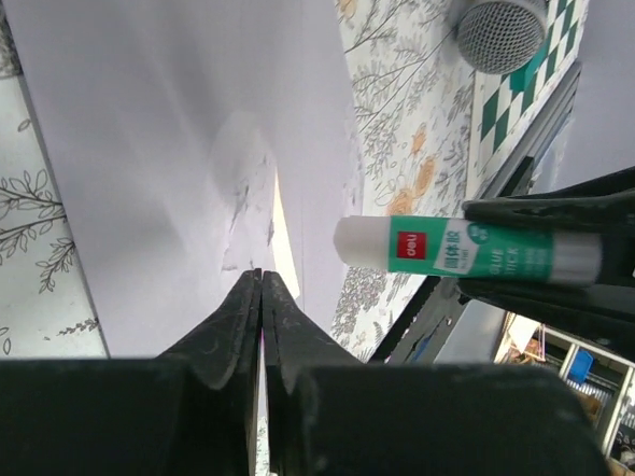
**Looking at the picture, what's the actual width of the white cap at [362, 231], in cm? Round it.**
Around 2 cm

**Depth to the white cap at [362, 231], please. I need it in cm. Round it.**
Around 15 cm

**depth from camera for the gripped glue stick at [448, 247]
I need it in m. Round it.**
Around 0.14 m

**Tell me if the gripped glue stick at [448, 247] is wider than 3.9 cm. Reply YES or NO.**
NO

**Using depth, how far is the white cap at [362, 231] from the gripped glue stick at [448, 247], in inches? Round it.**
Around 1 in

